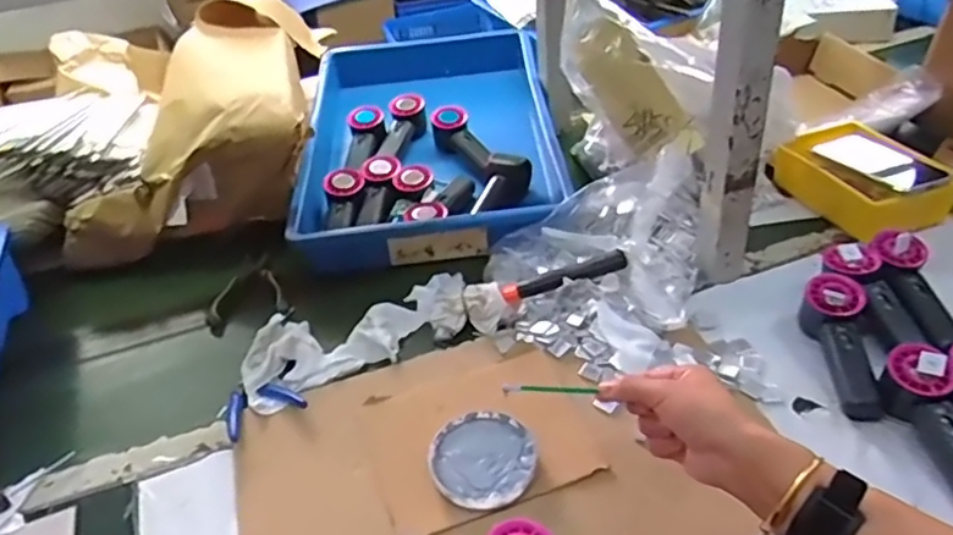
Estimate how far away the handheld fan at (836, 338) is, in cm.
72.8
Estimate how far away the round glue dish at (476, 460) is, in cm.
68.2
